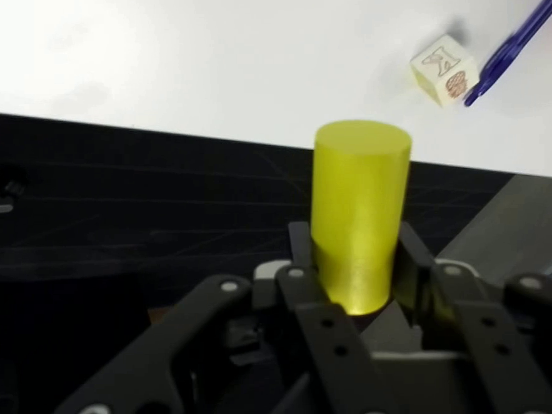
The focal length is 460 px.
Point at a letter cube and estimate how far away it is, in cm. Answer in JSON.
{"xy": [445, 69], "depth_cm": 31.0}
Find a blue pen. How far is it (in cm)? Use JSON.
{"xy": [521, 36], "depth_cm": 33.9}
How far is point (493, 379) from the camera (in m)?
0.080
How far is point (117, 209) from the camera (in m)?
1.480
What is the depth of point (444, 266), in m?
0.133
